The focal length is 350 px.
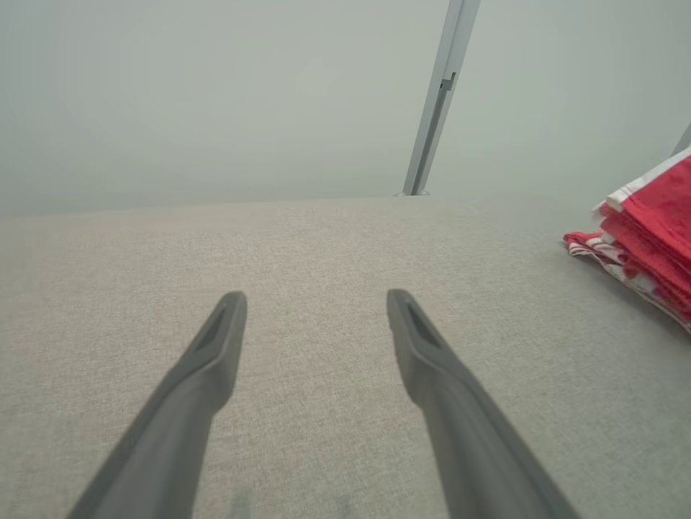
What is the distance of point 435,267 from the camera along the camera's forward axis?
13.10 inches

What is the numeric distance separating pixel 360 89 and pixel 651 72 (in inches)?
32.73

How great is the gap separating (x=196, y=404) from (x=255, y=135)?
0.677 metres

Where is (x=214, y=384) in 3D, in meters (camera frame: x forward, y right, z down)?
(0.071, -0.027, 0.026)

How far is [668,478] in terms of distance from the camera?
20.1 cm

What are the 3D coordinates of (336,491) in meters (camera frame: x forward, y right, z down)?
(0.162, -0.004, 0.110)

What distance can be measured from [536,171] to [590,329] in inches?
33.28

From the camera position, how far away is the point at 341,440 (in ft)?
0.596

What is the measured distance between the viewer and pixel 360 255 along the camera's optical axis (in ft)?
1.086

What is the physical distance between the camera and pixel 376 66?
0.692 metres

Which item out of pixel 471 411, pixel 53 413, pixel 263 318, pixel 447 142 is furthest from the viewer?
pixel 447 142

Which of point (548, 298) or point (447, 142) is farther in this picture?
point (447, 142)

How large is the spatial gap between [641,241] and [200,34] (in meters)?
0.648

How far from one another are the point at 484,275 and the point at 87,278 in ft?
1.091

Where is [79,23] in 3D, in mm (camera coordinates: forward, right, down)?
(486, -386, -345)

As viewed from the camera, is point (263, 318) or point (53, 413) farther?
point (263, 318)

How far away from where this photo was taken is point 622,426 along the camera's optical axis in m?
0.223

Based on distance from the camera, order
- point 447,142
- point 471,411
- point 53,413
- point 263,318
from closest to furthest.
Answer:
point 471,411, point 53,413, point 263,318, point 447,142

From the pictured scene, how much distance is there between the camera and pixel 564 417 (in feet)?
0.719

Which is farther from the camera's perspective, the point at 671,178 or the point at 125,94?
the point at 125,94

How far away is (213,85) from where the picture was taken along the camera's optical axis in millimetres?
600

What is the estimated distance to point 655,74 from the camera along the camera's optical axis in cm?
96.4

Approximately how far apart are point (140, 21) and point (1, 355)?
540 mm
